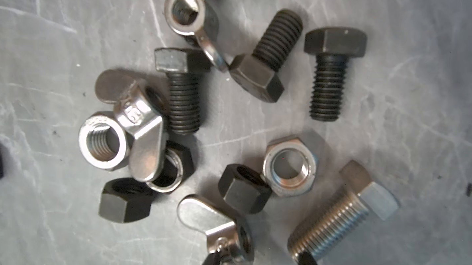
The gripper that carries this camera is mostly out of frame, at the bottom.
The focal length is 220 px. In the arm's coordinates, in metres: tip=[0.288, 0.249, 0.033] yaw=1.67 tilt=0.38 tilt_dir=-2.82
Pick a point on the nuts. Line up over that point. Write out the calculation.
Nuts: pixel (308, 154)
Going straight down, the gripper lands at: (260, 238)
Error right in the image ~ 0.021 m
Error up in the image ~ 0.043 m
Image right, in the arm's axes = (cos(yaw), sin(yaw)) = (cos(1.67), sin(1.67)) = (-0.099, 0.995)
Image up, in the arm's axes = (-sin(yaw), cos(yaw)) = (-0.995, -0.099)
Move = error right * image right + error up * image up = 0.021 * (-0.099, 0.995) + 0.043 * (-0.995, -0.099) = (-0.045, 0.017) m
New position = tip + move = (0.288, 0.249) + (-0.045, 0.017) = (0.243, 0.266) m
Length of the move = sqrt((-0.045)**2 + 0.017**2) = 0.048 m
Lined up to begin with (within 0.02 m)? 0.048 >= 0.02, so no
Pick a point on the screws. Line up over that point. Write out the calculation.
Screws: pixel (327, 71)
Going straight down, the gripper lands at: (260, 238)
Error right in the image ~ 0.028 m
Error up in the image ~ 0.075 m
Image right, in the arm's axes = (cos(yaw), sin(yaw)) = (cos(1.67), sin(1.67)) = (-0.099, 0.995)
Image up, in the arm's axes = (-sin(yaw), cos(yaw)) = (-0.995, -0.099)
Move = error right * image right + error up * image up = 0.028 * (-0.099, 0.995) + 0.075 * (-0.995, -0.099) = (-0.077, 0.020) m
New position = tip + move = (0.288, 0.249) + (-0.077, 0.020) = (0.211, 0.269) m
Length of the move = sqrt((-0.077)**2 + 0.020**2) = 0.080 m
Lined up to begin with (within 0.02 m)? 0.080 >= 0.02, so no
